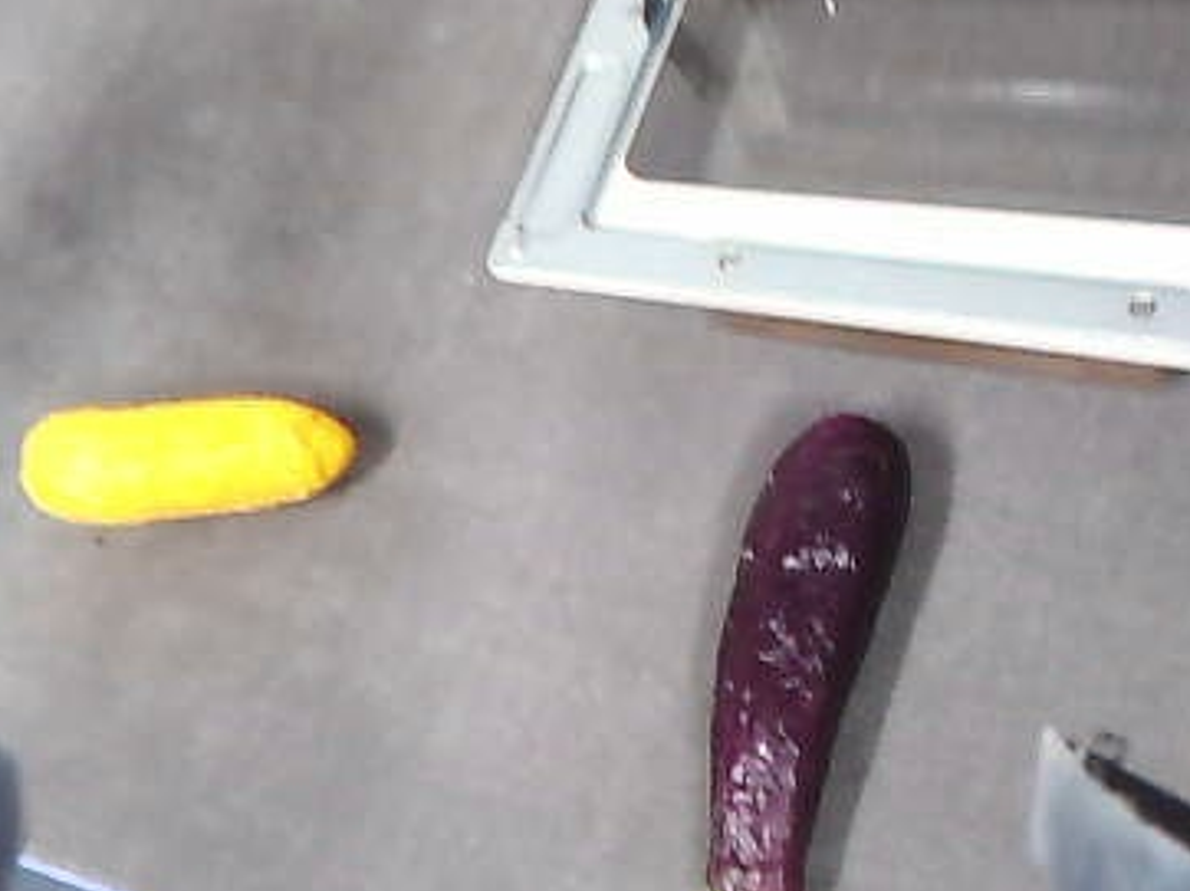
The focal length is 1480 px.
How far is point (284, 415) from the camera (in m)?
0.516
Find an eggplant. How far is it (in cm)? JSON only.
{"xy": [833, 504], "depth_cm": 42.6}
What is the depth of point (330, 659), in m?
0.513
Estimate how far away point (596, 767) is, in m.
0.462
